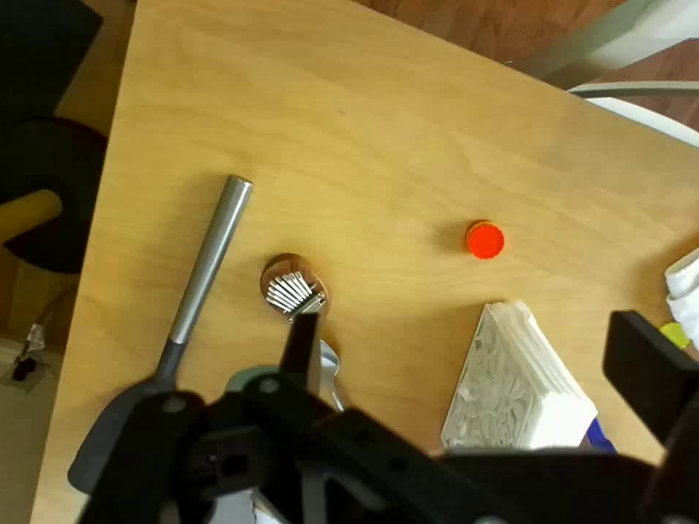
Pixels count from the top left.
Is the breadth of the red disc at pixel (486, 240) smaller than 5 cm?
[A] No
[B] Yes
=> B
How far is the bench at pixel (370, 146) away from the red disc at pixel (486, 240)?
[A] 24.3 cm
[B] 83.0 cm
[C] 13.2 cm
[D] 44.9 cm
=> C
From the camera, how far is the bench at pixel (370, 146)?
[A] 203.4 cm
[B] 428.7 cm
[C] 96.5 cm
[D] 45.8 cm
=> D
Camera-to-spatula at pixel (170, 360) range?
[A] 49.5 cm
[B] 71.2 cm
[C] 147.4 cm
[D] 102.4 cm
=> A
